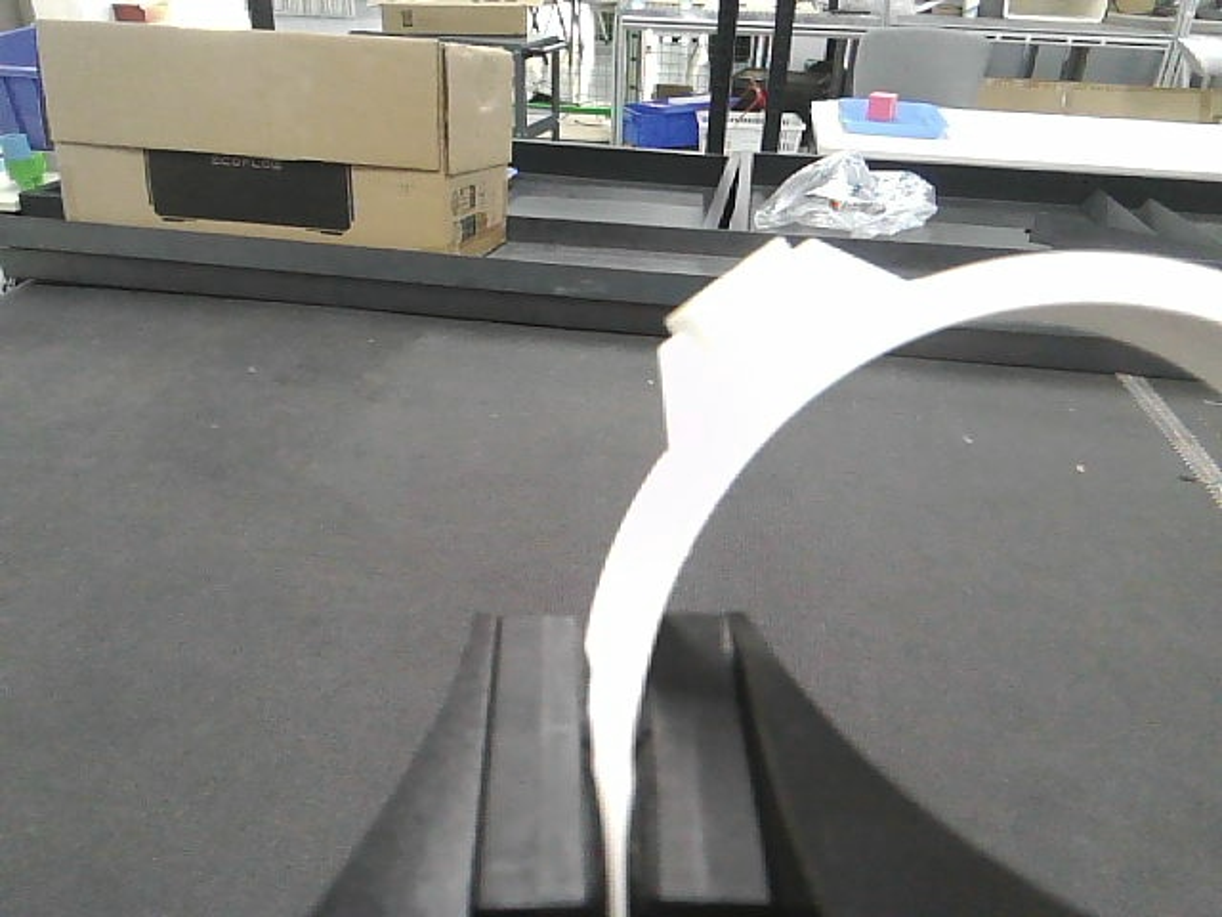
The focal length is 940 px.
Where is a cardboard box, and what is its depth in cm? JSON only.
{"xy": [371, 142], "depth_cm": 102.5}
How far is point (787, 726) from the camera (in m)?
0.09
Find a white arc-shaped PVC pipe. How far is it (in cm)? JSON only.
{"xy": [770, 335], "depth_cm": 12.1}
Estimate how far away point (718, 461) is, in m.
0.11
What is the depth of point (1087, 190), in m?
1.79
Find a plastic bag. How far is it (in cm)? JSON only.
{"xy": [833, 191], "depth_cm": 167.5}
